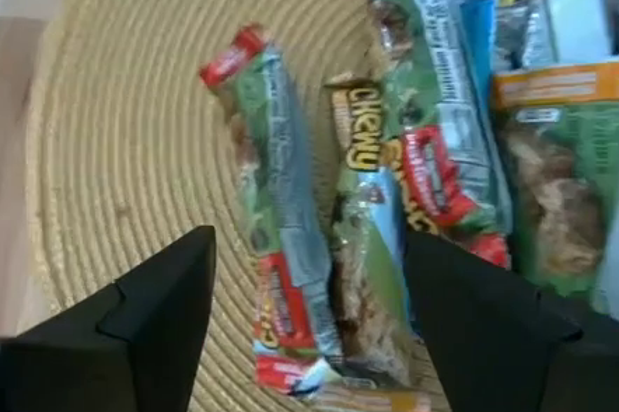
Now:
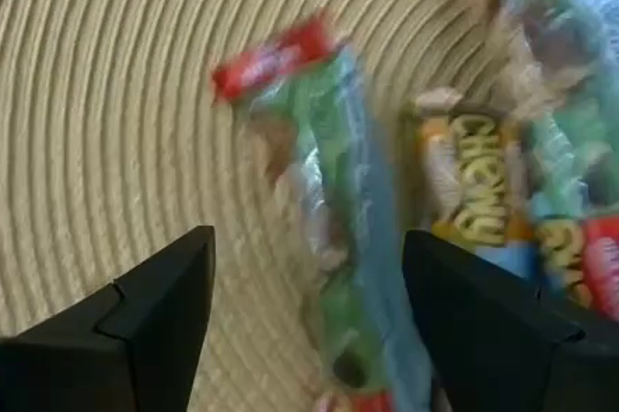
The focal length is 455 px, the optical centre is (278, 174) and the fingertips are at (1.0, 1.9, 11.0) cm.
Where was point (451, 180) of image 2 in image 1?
[347, 130]
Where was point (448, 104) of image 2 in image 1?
[345, 80]
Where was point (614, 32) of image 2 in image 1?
[432, 22]
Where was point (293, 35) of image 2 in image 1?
[243, 39]
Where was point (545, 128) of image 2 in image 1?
[388, 84]
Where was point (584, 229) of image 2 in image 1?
[402, 141]
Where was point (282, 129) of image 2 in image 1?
[232, 97]
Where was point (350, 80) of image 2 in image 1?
[271, 65]
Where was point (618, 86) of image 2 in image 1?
[429, 53]
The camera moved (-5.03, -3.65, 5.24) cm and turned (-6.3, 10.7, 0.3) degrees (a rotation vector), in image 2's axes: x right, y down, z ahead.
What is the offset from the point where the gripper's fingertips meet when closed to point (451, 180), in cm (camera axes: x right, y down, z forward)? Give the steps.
In image 1: (347, 130)
Lens distortion: small
Without the rotation = (347, 130) rotated by (6.3, -10.7, -0.3) degrees = (261, 79)
Disparity in x = 261 − 451 = -190 px
Pixels from centre = 261 − 278 = -17 px
Depth = (focal length × move right − pixels from centre × move ahead) / disparity = (455 × (-5.03) − (-17) × 5.24) / (-190) = (-2288.65 − (-89.08)) / (-190) = -2199.57 / (-190) = 11.6 cm
Right of the camera = (x − centre x) × depth / focal length = (451 − 278) × 11.6 / 455 = 4.4 cm
Down from the camera = (y − centre y) × depth / focal length = (180 − 174) × 11.6 / 455 = 0.2 cm
Offset = (right, down, depth) − fingertips = (4.4, 0.2, 11.6) − (1.0, 1.9, 11.0) = (3.4, -1.7, 0.6) cm
Is that point where the fingertips would close? maybe
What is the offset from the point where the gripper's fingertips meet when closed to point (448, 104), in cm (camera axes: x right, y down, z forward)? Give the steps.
In image 1: (345, 80)
Lens distortion: small
Without the rotation = (345, 80) rotated by (6.3, -10.7, -0.3) degrees = (260, 27)
Disparity in x = 260 − 448 = -188 px
Pixels from centre = 260 − 278 = -18 px
Depth = (focal length × move right − pixels from centre × move ahead) / disparity = (455 × (-5.03) − (-18) × 5.24) / (-188) = (-2288.65 − (-94.32)) / (-188) = -2194.33 / (-188) = 11.7 cm
Right of the camera = (x − centre x) × depth / focal length = (448 − 278) × 11.7 / 455 = 4.4 cm
Down from the camera = (y − centre y) × depth / focal length = (104 − 174) × 11.7 / 455 = -1.8 cm
Offset = (right, down, depth) − fingertips = (4.4, -1.8, 11.7) − (1.0, 1.9, 11.0) = (3.4, -3.7, 0.7) cm
Is that point where the fingertips would close? no
